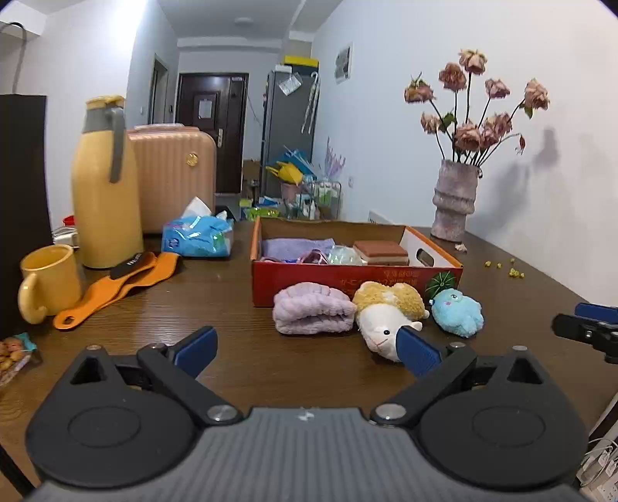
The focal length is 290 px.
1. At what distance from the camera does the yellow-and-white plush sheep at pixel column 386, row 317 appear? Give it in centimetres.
31.2 centimetres.
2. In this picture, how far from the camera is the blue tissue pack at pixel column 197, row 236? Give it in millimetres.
503 millimetres.
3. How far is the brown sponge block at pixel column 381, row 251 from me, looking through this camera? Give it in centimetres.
55.4 centimetres.
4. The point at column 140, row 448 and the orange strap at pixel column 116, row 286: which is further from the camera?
The orange strap at pixel column 116, row 286.
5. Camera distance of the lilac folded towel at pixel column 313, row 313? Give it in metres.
0.332 metres.
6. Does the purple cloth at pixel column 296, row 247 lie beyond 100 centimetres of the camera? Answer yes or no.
No.
